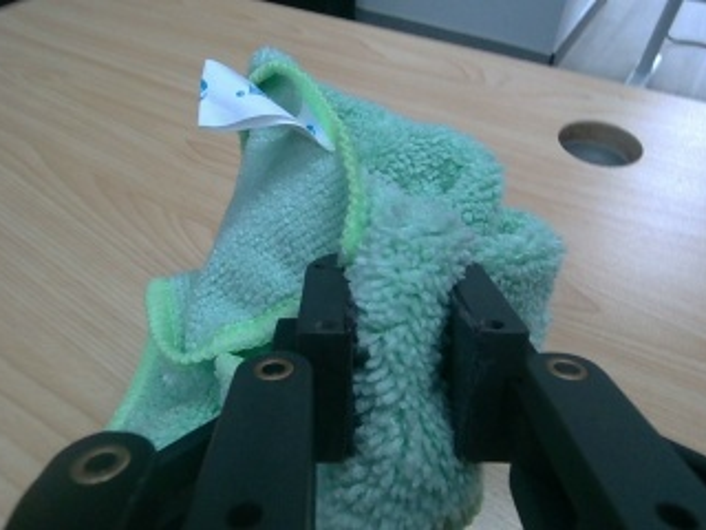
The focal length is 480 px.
Input: So how far away from us is the table at [25, 188] in this picture (cm)?
Output: 27.9 centimetres.
Input: Is it point [632, 107] or point [336, 32] that's closer to the camera?
Output: Point [632, 107].
Input: What is the distance between the camera and point [259, 244] (cm)?
Output: 10.9 centimetres.
Input: Looking at this photo, would you say point [482, 303] is nearer to the camera than point [638, 124]? (Y/N)
Output: Y.
Input: Is it more than 6.3 centimetres from the camera to point [473, 497]? (Y/N)
Output: Y.
Input: distance from point [482, 303] to the table at [25, 188] (cm)?
Output: 29.6 centimetres.
Input: What is the true 3D distance from point [336, 32] to point [473, 497] (cm)?
Output: 41.0 centimetres.
Input: How far from the camera would you say point [318, 263] is (cm)?
Output: 9.6 centimetres.
